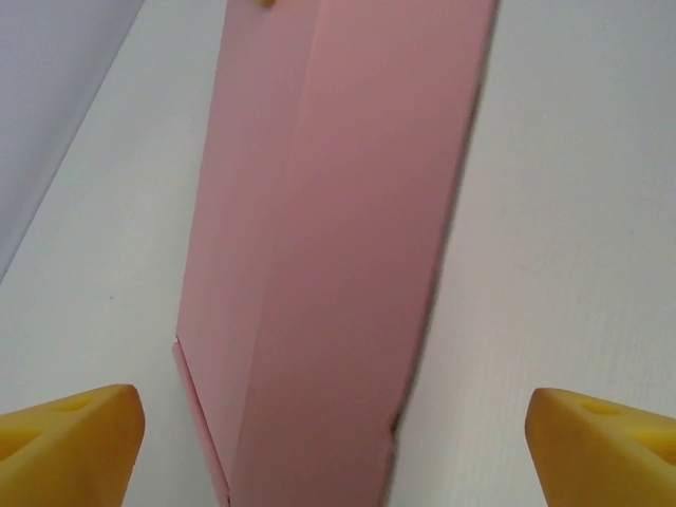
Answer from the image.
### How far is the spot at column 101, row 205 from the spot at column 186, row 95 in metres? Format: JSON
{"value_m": 0.14}

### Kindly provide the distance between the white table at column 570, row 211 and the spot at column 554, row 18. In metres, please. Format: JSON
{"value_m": 0.14}

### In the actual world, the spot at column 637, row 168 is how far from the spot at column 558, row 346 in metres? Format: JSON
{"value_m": 0.10}

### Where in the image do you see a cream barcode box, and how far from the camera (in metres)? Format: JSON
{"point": null, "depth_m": null}

